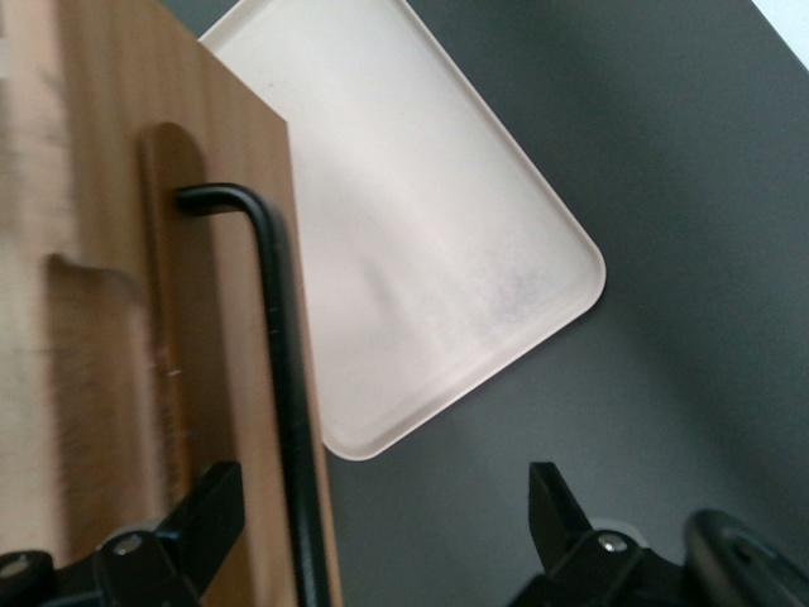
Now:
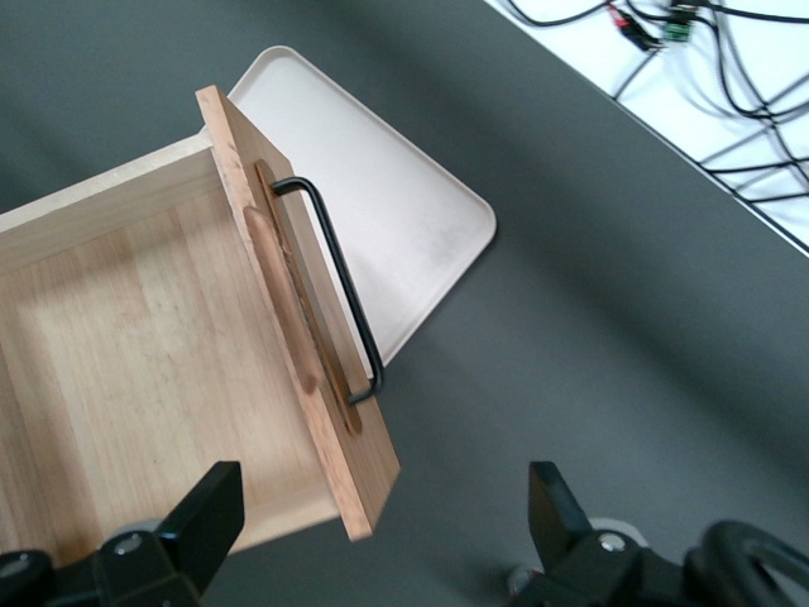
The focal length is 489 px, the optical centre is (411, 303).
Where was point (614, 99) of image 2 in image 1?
out of view
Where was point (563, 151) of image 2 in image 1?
[744, 199]
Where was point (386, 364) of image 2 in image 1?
[384, 443]
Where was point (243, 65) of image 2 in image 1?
out of view
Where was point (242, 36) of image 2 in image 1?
out of view
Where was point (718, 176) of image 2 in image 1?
out of view
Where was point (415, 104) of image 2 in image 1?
[527, 67]
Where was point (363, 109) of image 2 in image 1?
[445, 57]
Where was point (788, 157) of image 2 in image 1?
out of view
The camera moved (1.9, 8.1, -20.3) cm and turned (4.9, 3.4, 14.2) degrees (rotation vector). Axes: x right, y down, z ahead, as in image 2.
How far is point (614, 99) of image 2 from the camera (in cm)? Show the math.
Match in image 1: out of view, so can't triangulate
Depth ≈ 57.0 cm
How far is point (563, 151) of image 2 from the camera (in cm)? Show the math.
Match in image 1: (744, 199)
Lens distortion: small
Corrected for the turn = (744, 199) rotated by (-4.9, -3.4, -14.2) degrees = (669, 174)
Disparity in x = 669 - 563 = 106 px
Pixels from centre = 669 - 411 = 258 px
Depth = (focal length * move right - pixels from centre * move ahead) / disparity = (489 * 1.9 - 258 * (-20.3)) / 106 = (929.1 - (-5237.4)) / 106 = 6166.5 / 106 = 58.2 cm
